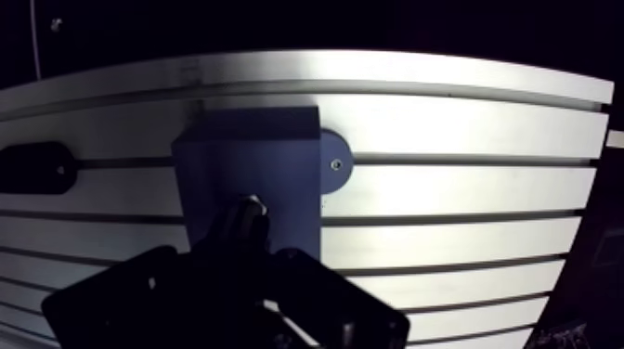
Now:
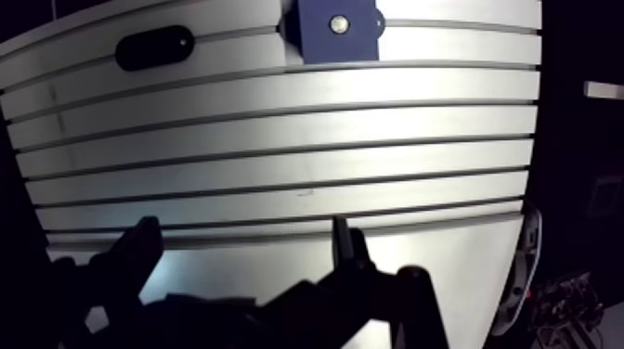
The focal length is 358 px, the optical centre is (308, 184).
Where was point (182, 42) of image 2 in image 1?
[60, 170]
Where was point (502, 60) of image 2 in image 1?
[533, 209]
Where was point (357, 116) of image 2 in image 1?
hidden
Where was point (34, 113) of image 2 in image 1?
out of view
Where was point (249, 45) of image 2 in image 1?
[144, 182]
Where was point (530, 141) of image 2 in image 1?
[545, 298]
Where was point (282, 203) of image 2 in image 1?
out of view
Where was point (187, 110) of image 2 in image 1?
[84, 249]
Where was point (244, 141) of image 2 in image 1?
hidden
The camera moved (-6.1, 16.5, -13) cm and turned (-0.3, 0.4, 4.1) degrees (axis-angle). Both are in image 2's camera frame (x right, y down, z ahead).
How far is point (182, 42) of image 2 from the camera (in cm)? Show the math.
Same point in image 1: (60, 170)
Lens distortion: too large to triangulate
Estimated depth ≈ 36.7 cm
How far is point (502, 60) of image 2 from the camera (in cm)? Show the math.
Same point in image 1: (533, 209)
Lens distortion: too large to triangulate
Estimated depth ≈ 38.9 cm
